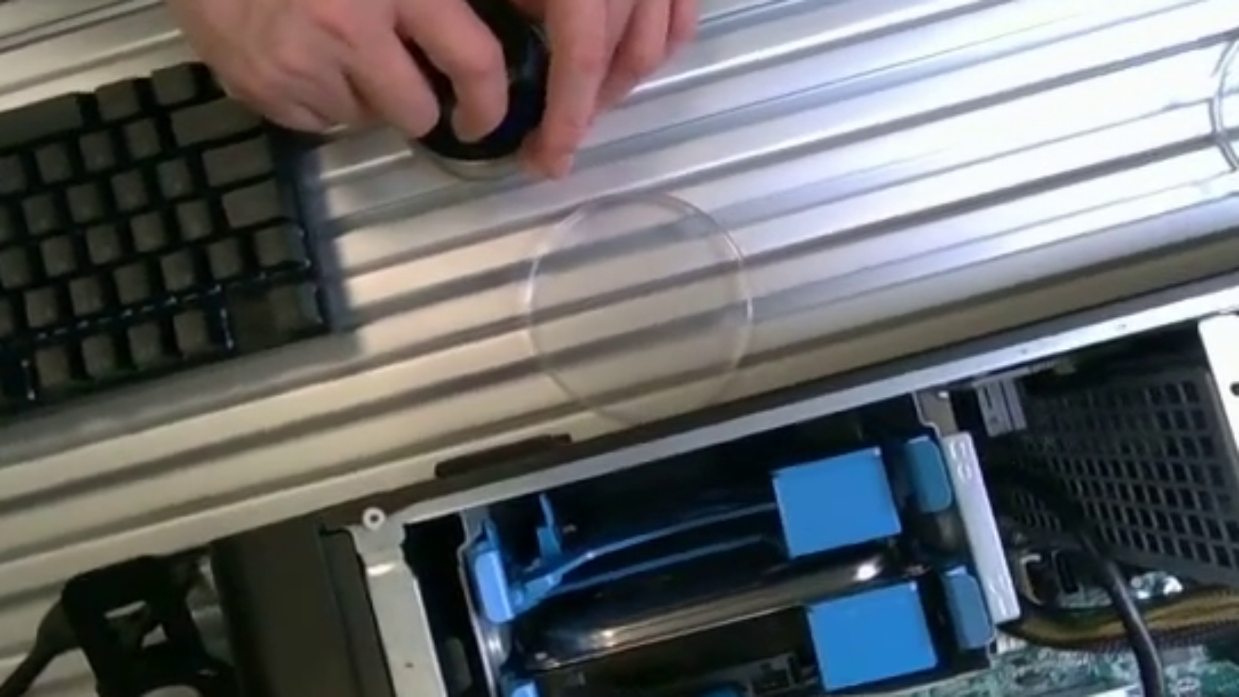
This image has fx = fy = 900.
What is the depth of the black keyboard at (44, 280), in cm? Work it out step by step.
Actual span ≈ 11.9 cm
Edge pixels: (2, 115), (74, 393)
Apparent span = sqrt((74 - 2)^2 + (393 - 115)^2) = 287 px
Depth = focal length * actual span / apparent span = 900 * 11.9 / 287 = 37.3 cm
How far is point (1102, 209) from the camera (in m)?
0.370
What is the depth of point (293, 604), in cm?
20.3
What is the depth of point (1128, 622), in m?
0.251
